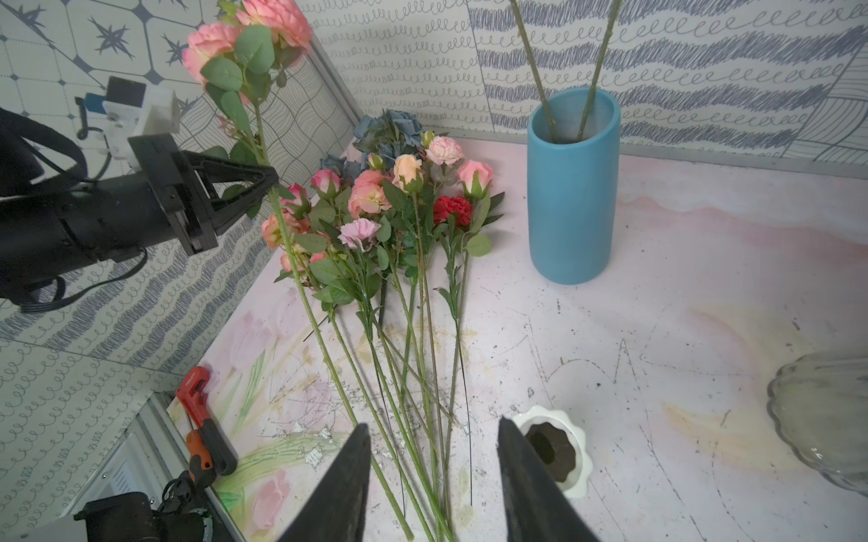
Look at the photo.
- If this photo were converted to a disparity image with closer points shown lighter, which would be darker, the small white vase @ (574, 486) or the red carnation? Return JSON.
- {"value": "the red carnation"}
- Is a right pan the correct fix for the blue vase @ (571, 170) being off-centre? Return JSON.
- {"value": "yes"}
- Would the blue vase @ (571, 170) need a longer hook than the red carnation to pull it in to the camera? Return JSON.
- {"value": "no"}
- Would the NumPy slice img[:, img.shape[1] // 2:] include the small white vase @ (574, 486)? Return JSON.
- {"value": "yes"}
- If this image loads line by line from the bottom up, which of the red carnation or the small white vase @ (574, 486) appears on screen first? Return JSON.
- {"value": "the small white vase"}
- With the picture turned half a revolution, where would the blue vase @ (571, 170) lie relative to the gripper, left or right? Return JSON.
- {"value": "left"}
